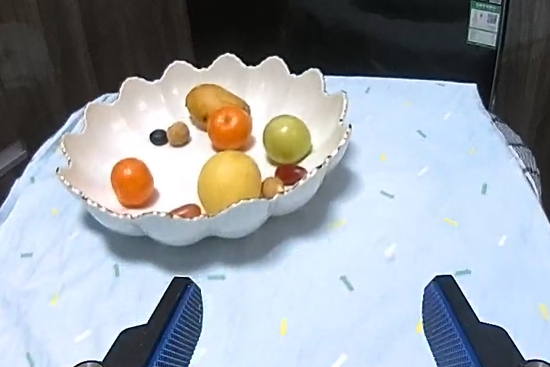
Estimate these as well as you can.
**If the gripper is at the image centre, which way, left or right, must it move in the image to reach the scalloped cream plate located at (113, 129)?**
left

**If the camera pans left, will the scalloped cream plate located at (113, 129) drift toward the middle of the frame?**
yes

